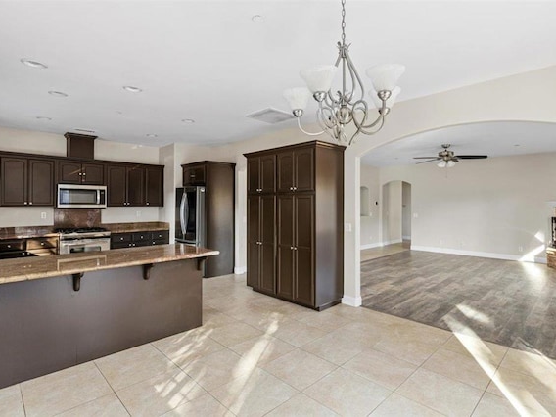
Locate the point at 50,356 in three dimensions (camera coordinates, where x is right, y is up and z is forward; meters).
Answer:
(-1.96, -1.28, 2.81)

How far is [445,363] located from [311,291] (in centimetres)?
180

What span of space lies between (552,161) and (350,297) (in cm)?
651

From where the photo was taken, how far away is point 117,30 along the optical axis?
2453 millimetres

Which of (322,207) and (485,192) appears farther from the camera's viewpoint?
(485,192)

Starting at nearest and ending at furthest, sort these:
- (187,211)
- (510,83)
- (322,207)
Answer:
(510,83), (322,207), (187,211)

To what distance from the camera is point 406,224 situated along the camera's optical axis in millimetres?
13020

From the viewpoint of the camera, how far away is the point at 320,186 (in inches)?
167

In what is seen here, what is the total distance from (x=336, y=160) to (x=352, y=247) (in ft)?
4.17

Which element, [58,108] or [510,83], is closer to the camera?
[510,83]

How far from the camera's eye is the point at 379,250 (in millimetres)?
9797

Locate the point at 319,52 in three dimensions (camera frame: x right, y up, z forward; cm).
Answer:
(36, 135, 271)

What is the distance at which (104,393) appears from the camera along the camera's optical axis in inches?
96.8

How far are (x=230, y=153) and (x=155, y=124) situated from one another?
1790 millimetres

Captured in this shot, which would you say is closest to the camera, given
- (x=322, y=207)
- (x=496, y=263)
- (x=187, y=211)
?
(x=322, y=207)

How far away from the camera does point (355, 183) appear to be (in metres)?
4.45

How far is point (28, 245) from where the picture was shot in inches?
207

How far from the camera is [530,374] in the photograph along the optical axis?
2.62 meters

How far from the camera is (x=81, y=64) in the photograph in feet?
9.96

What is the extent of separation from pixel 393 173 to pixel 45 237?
9274 mm

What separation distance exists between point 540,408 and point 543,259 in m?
6.91

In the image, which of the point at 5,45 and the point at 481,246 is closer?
the point at 5,45

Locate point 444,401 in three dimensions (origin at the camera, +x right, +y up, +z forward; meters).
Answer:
(1.24, -1.43, 2.28)
